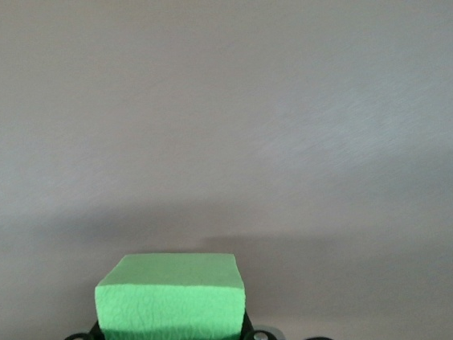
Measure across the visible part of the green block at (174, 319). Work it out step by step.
Actual size ≈ 5.6 cm
Endpoints: (98, 319), (242, 319)
Apparent size = 242 - 98 = 144 px
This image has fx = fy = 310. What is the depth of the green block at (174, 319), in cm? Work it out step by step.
Distance = focal length · actual size / apparent size = 310 · 5.6 / 144 = 12.1 cm
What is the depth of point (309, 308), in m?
0.227
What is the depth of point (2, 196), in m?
0.248
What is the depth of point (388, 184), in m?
0.216
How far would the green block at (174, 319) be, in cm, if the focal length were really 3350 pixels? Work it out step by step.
Distance = focal length · actual size / apparent size = 3350 · 5.6 / 144 = 130.3 cm
